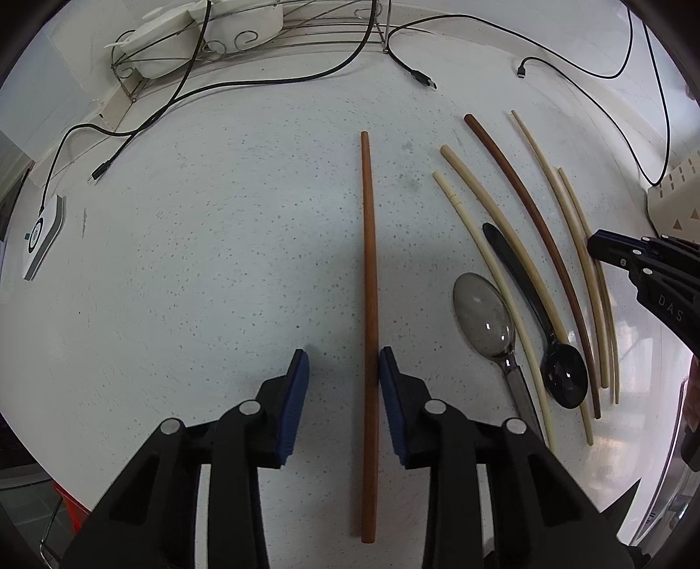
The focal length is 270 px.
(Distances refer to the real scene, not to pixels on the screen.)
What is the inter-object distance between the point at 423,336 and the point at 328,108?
0.581ft

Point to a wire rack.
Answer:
(245, 39)

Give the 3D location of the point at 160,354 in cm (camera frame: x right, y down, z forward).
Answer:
(-11.5, 3.8, 13.4)

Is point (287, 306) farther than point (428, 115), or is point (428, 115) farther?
point (428, 115)

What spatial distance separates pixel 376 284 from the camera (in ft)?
0.469

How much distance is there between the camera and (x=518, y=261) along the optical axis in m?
0.140

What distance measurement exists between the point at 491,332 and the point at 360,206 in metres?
0.105

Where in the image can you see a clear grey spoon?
(483, 315)

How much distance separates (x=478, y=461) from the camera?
6.2cm

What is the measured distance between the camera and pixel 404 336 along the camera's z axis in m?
0.137

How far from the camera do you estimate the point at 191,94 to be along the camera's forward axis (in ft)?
0.563

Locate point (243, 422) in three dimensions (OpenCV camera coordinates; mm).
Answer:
(-29, 37, 67)

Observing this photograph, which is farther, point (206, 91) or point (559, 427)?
point (206, 91)

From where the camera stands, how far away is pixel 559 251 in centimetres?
14.6

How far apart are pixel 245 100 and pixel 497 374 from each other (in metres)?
0.280

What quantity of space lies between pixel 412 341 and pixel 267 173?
137 millimetres

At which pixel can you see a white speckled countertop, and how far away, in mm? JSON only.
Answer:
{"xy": [218, 262], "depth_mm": 146}

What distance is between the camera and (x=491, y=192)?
156 mm

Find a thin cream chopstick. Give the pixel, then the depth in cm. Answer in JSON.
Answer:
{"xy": [492, 260], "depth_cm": 14.3}

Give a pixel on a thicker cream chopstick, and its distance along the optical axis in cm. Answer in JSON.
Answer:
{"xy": [502, 218], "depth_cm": 14.8}

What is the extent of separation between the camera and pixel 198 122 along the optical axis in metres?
0.174

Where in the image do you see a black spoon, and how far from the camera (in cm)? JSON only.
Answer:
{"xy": [561, 378], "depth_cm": 11.5}
